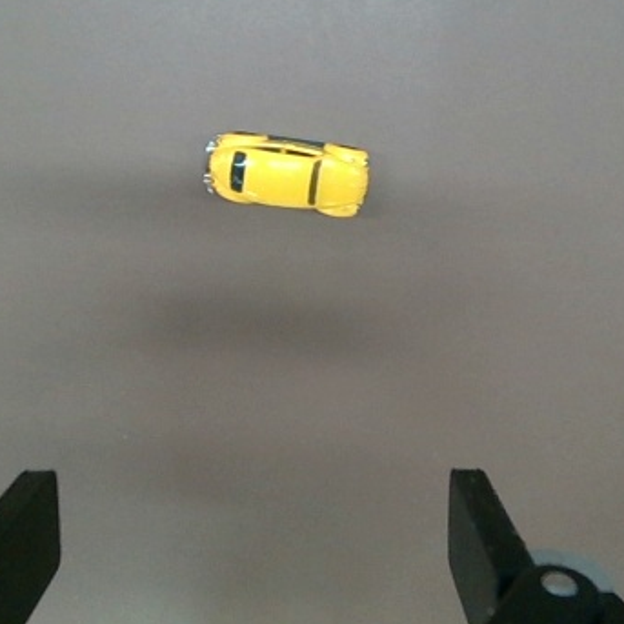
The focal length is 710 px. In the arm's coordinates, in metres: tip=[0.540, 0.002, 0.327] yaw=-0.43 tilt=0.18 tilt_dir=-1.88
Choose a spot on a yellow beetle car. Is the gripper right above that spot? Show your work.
Yellow beetle car: pixel (251, 168)
Going straight down, the gripper lands at: (273, 193)
Offset right in the picture ≈ -0.013 m
Offset up in the picture ≈ 0.016 m
Picture right, in the arm's axes = (cos(yaw), sin(yaw)) = (cos(-0.43), sin(-0.43)) = (0.909, -0.417)
Picture up, in the arm's axes = (-sin(yaw), cos(yaw)) = (0.417, 0.909)
Move = offset right × picture right + offset up × picture up = -0.013 × (0.909, -0.417) + 0.016 × (0.417, 0.909) = (-0.005, 0.020) m
New position = tip + move = (0.540, 0.002) + (-0.005, 0.020) = (0.535, 0.022) m
Distance to move = √((-0.005)² + 0.020²) = 0.021 m
Lined up (within 0.02 m)? 0.021 ≥ 0.02, so no
